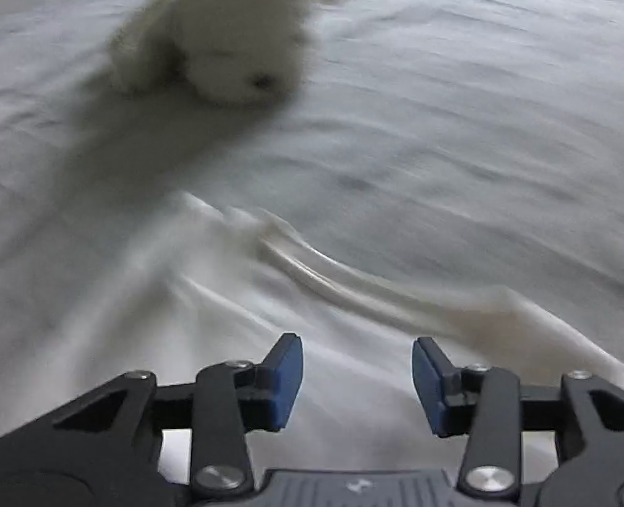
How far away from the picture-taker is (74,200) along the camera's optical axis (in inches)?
13.27

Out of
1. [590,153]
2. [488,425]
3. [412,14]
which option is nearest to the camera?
[488,425]

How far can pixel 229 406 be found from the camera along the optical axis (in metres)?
0.084

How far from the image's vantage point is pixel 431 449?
0.166 m

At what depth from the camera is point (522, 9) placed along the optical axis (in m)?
0.682

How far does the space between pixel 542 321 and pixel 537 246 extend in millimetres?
65

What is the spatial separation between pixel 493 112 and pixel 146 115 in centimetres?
34.1

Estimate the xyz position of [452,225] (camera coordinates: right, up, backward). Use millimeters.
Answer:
(86, 17, -274)

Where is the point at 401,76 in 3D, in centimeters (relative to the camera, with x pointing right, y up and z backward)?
(9.1, 18.5, -45.1)

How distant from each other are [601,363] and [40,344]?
0.294m

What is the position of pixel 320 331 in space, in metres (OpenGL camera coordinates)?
(0.004, -0.038, -0.223)

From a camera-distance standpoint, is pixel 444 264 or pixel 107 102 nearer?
pixel 444 264

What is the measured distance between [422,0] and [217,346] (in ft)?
2.422

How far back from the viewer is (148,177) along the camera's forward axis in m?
0.349

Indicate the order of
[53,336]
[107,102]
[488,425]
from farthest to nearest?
[107,102] > [53,336] > [488,425]

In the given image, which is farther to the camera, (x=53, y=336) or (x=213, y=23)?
(x=213, y=23)

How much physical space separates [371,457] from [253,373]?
0.289 feet

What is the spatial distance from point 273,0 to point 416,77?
0.560 feet

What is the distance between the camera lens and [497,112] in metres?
0.380

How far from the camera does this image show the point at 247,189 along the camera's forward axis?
32.1 cm

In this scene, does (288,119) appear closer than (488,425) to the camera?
No

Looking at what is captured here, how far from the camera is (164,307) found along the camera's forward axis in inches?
9.40

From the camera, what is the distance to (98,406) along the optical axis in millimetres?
85
